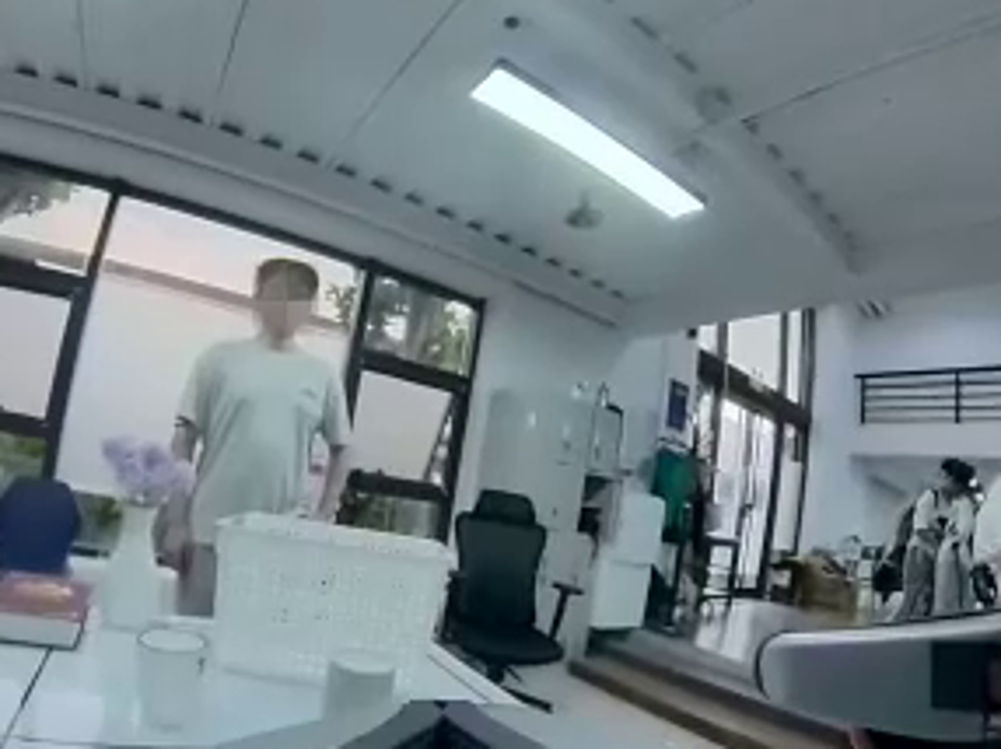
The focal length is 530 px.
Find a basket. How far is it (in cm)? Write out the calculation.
Position in the image: (330, 589)
Edge pixels: (217, 592), (437, 607)
Size in pixels = √((437 − 217)² + (607 − 592)²) = 221 px
Physical size ≈ 31.1 cm
Distance = focal length × physical size ÷ size in pixels = 530 × 31.1 ÷ 221 = 74.6 cm
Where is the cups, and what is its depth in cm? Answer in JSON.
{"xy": [173, 666], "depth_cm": 50.9}
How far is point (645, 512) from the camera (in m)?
3.61
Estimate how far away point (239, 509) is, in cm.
150.9
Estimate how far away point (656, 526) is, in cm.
368.5
